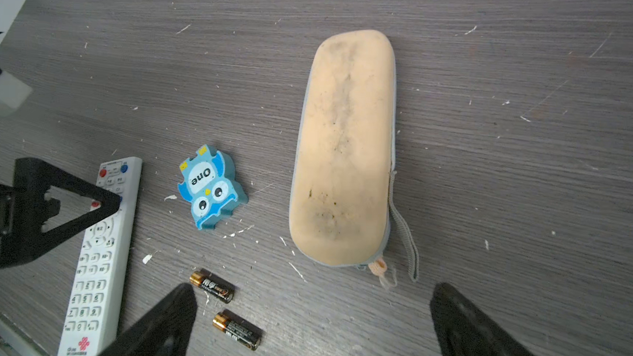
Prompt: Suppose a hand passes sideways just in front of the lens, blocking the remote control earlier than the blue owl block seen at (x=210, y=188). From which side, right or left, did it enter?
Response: left

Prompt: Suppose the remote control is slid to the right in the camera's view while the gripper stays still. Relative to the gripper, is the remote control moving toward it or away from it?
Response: toward it

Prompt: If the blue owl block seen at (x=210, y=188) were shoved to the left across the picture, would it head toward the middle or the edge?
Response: the edge

